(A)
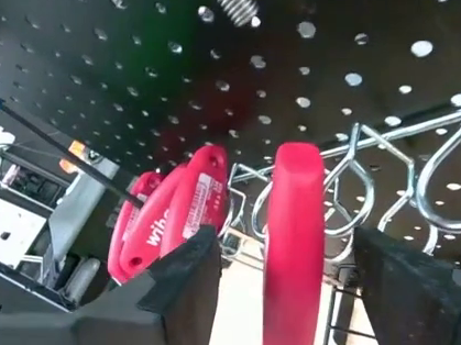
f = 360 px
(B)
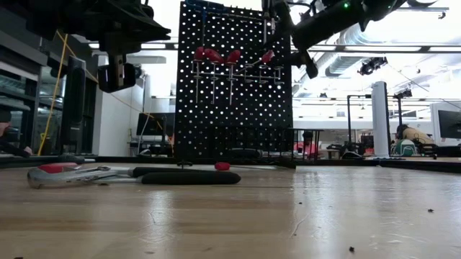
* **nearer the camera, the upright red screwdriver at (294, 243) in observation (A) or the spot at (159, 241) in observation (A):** the upright red screwdriver at (294, 243) in observation (A)
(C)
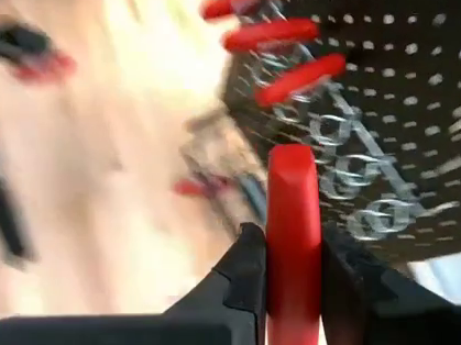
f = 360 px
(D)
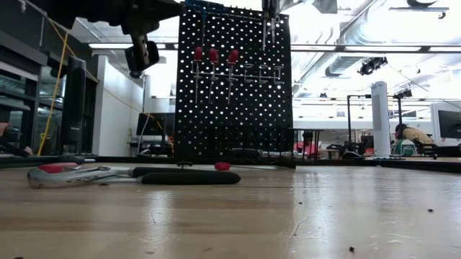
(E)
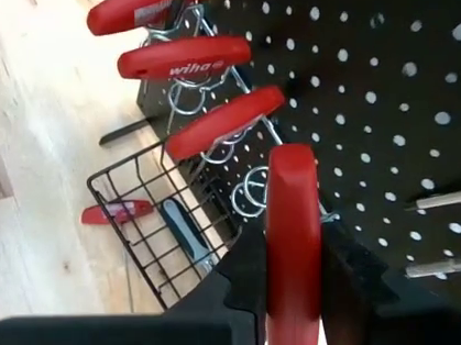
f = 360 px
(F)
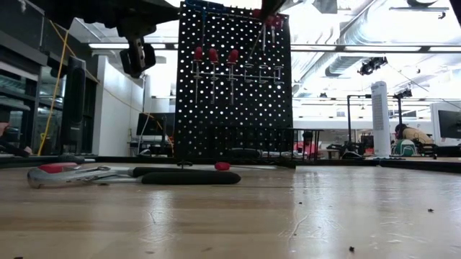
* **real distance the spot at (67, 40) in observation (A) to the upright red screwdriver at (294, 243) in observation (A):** 14.3 centimeters
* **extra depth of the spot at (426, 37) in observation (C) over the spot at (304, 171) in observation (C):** 12.3 centimeters
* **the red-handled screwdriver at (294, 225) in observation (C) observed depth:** 8.7 centimeters
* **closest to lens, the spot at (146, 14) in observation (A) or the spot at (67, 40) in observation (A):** the spot at (146, 14) in observation (A)
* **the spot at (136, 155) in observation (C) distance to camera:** 49.9 centimeters
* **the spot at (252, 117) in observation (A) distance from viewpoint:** 16.7 centimeters
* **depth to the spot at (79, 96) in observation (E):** 44.8 centimeters
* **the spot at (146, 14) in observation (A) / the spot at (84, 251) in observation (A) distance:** 84.2 centimeters
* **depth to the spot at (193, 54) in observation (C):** 57.3 centimeters
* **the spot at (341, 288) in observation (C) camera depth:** 7.0 centimeters
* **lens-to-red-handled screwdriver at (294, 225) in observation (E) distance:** 8.7 centimeters
